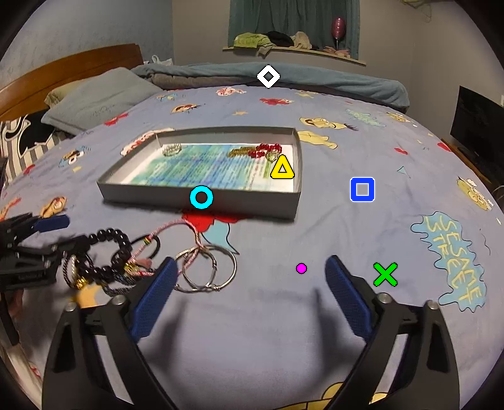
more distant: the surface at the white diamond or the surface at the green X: surface at the white diamond
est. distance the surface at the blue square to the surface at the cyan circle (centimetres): 21
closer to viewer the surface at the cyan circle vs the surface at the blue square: surface at the cyan circle
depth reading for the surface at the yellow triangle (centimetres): 28
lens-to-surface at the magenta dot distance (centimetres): 16
